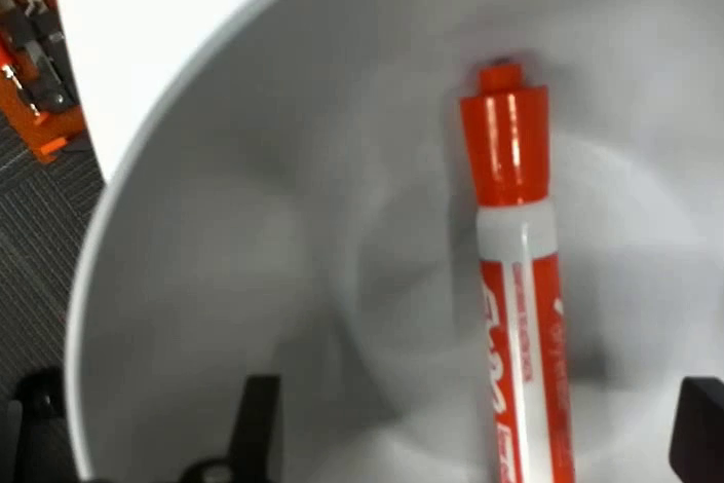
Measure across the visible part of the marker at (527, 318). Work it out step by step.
Actual size ≈ 1.7 cm
Edge pixels: (486, 322), (563, 316)
Apparent size = √((563 - 486)² + (322 - 316)²) = 77 px
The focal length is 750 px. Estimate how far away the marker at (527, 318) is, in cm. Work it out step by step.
Distance from the camera = focal length × actual size / apparent size = 750 × 1.7 / 77 = 16.6 cm
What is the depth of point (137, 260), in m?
0.122
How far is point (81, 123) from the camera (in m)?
0.883
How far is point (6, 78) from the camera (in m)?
0.873
